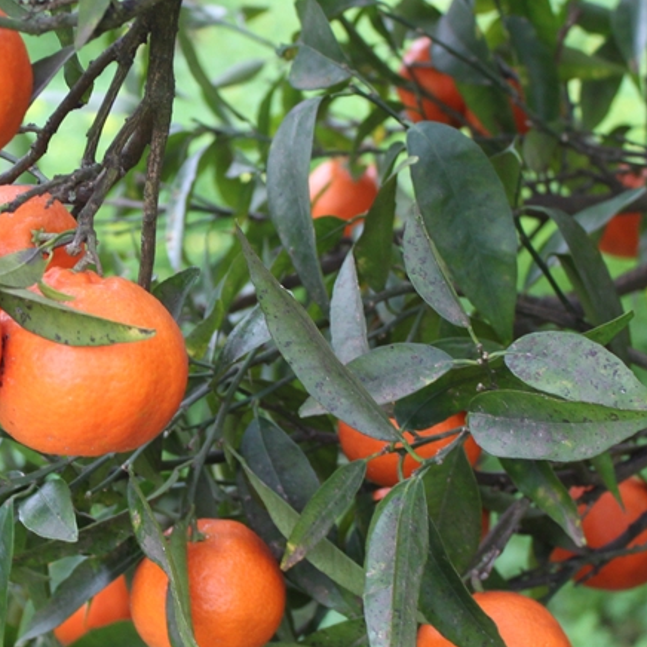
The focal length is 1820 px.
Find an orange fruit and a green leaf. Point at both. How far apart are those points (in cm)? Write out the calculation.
Orange fruit: at (92, 376), depth ≈ 57.1 cm
Green leaf: at (395, 583), depth ≈ 61.7 cm
Difference in the image plane ≈ 12.4 cm
Depth difference = 61.7 − 57.1 = 4.6 cm
Total distance = √(difference in the image plane² + depth difference²) = √(12.4² + 4.6²) = 13.2 cm
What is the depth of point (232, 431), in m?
0.769
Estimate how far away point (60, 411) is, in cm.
57.7
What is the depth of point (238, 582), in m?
0.681
